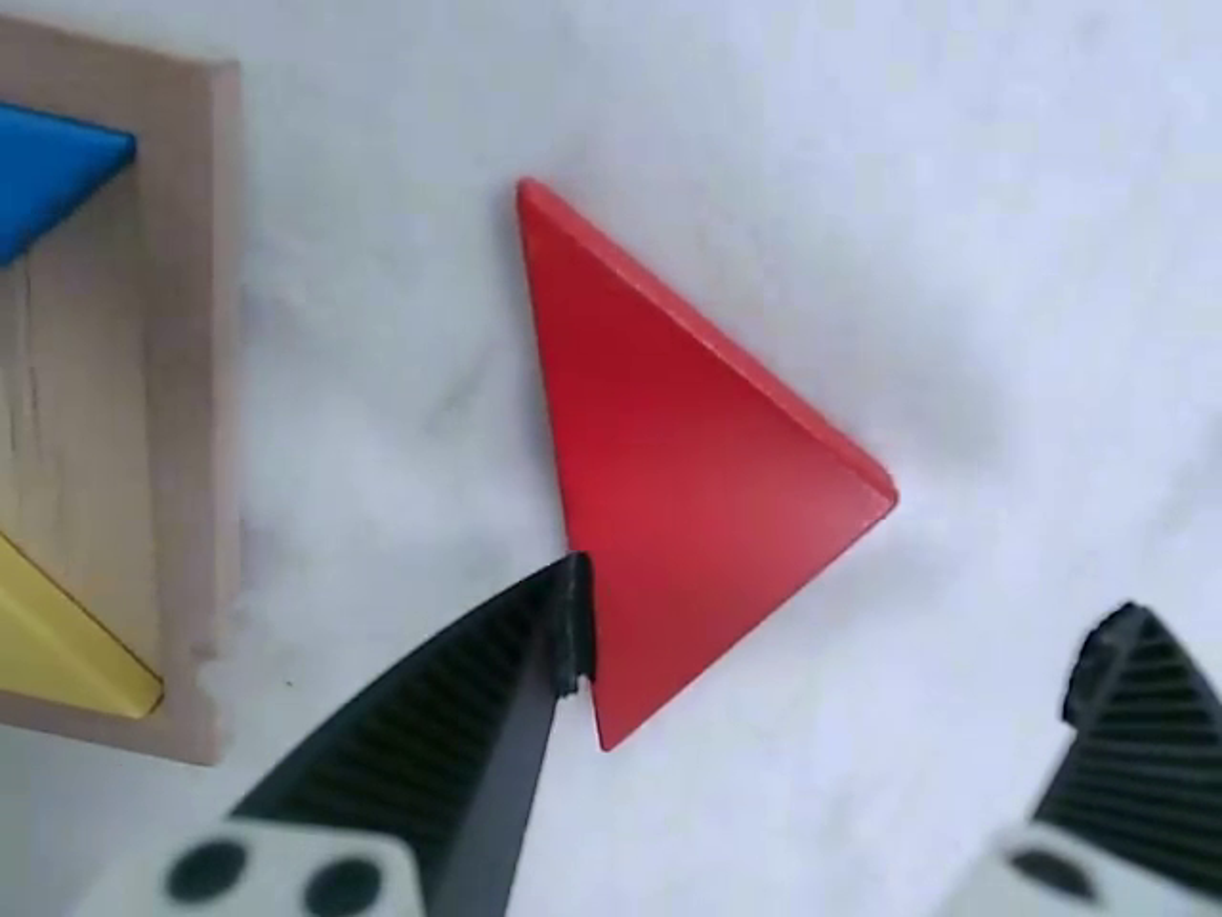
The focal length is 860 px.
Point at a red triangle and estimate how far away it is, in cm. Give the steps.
Pixel: (711, 491)
Endpoints: (558, 465), (826, 422)
Apparent size = √((826 − 558)² + (465 − 422)²) = 271 px
Physical size ≈ 3.8 cm
Distance from the camera = focal length × physical size ÷ apparent size = 860 × 3.8 ÷ 271 = 12.1 cm
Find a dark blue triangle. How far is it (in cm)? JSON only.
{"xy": [58, 161], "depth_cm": 10.8}
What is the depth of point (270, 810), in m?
0.080
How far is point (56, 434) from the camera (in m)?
0.133
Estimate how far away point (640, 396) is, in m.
0.117
